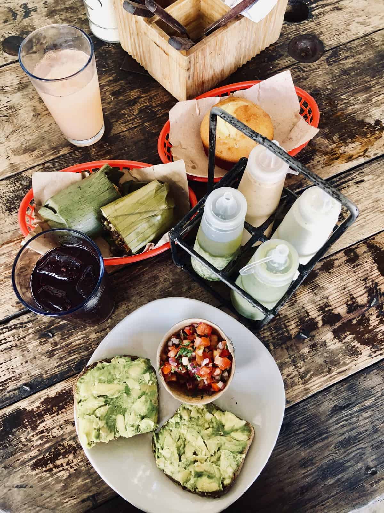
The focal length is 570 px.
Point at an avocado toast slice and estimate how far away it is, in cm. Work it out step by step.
Location: (202, 448)
Opposite edges: (153, 452), (250, 444)
Size in pixels = √((250 - 153)² + (452 - 444)²) = 97 px
True size ≈ 10.9 cm
Distance from the camera = focal length × true size / size in pixels = 570 × 10.9 / 97 = 64.1 cm
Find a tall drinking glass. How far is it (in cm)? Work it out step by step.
Location: (65, 80)
Opposite edges: (44, 27), (92, 143)
Size in pixels = √((92 - 44)² + (143 - 27)²) = 126 px
True size ≈ 16.4 cm
Distance from the camera = focal length × true size / size in pixels = 570 × 16.4 / 126 = 74.2 cm
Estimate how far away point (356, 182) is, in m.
0.79
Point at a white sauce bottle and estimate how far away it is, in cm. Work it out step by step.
Location: (262, 187)
Opposite edges: (243, 245), (274, 140)
Size in pixels = √((274 - 243)² + (245 - 140)²) = 109 px
True size ≈ 12.0 cm
Distance from the camera = focal length × true size / size in pixels = 570 × 12.0 / 109 = 62.8 cm
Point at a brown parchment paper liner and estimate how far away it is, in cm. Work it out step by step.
Location: (138, 175)
Opposite edges: (35, 207), (187, 186)
Size in pixels = √((187 - 35)² + (207 - 186)²) = 153 px
True size ≈ 19.8 cm
Distance from the camera = focal length × true size / size in pixels = 570 × 19.8 / 153 = 73.8 cm
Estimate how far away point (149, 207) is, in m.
0.70
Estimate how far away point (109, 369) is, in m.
0.65
